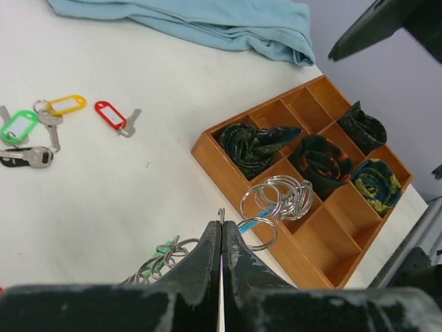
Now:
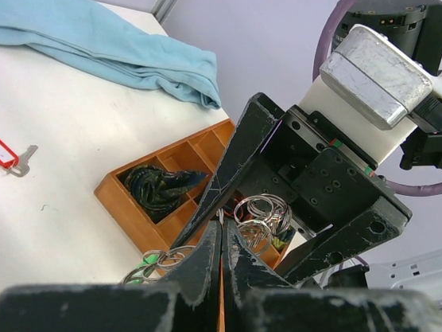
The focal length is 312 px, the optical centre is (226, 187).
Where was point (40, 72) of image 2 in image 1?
[141, 41]
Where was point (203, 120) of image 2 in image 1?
[295, 78]
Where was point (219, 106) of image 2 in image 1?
[312, 62]
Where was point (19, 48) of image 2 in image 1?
[123, 21]
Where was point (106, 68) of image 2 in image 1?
[198, 32]
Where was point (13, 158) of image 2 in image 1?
[121, 120]
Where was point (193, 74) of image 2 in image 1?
[284, 29]
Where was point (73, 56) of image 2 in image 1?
[168, 24]
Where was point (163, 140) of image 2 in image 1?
[255, 101]
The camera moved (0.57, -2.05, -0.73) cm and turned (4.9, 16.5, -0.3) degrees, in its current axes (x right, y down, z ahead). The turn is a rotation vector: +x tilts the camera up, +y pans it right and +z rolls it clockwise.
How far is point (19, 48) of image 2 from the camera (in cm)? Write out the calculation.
In image 1: (123, 21)
Lens distortion: small
Corrected for the turn = (123, 21) rotated by (-4.9, -16.5, 0.3) degrees = (18, 31)
Disparity in y = 31 − 48 = -17 px
Pixels from centre = 31 − 187 = -156 px
Depth = (focal length × move down − pixels from centre × move ahead) ÷ disparity = (312 × (-2.05) − (-156) × (-0.73)) ÷ (-17) = (-639.6 − 113.88) ÷ (-17) = -753.48 ÷ (-17) = 44.3 cm
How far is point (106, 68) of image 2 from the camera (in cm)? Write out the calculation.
In image 1: (198, 32)
Lens distortion: small
Corrected for the turn = (198, 32) rotated by (-4.9, -16.5, 0.3) degrees = (106, 54)
Disparity in y = 54 − 68 = -14 px
Pixels from centre = 54 − 187 = -133 px
Depth = (focal length × move down − pixels from centre × move ahead) ÷ disparity = (312 × (-2.05) − (-133) × (-0.73)) ÷ (-14) = (-639.6 − 97.09) ÷ (-14) = -736.69 ÷ (-14) = 52.6 cm
